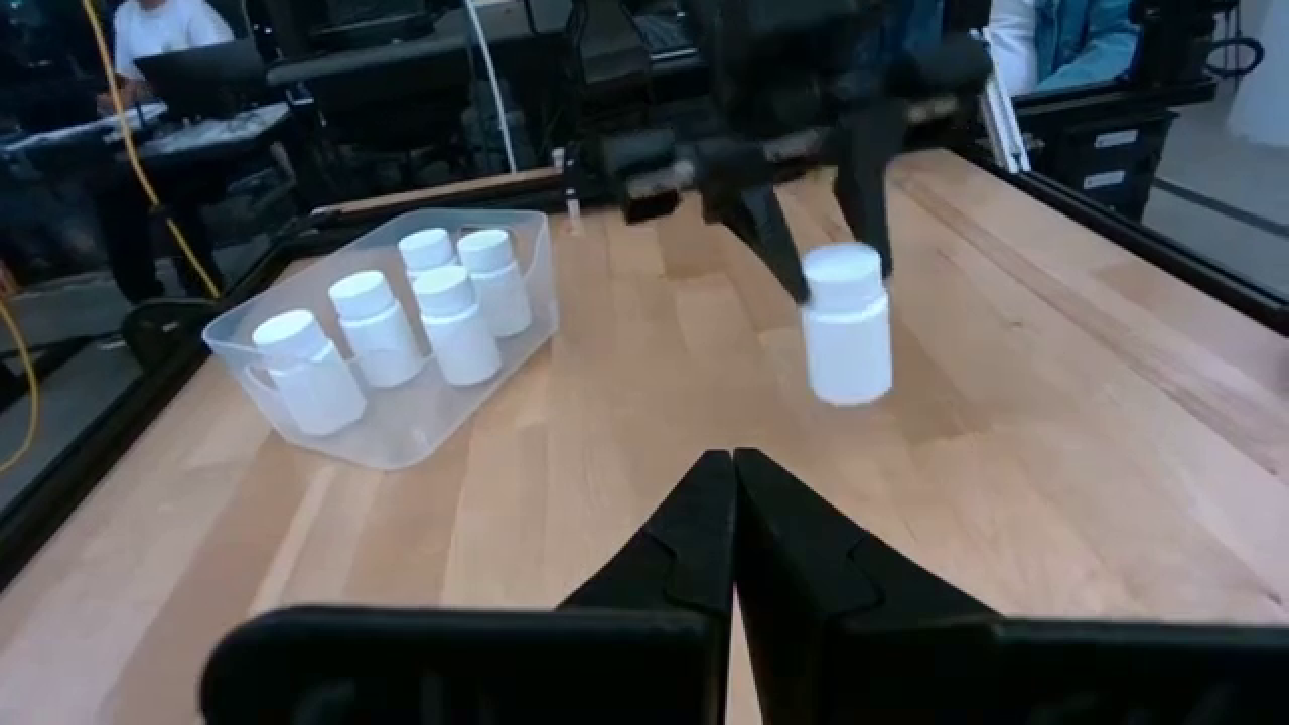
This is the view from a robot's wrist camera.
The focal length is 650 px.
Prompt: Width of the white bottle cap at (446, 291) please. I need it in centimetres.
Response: about 3.2 cm

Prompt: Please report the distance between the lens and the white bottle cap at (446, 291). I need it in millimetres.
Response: about 393 mm

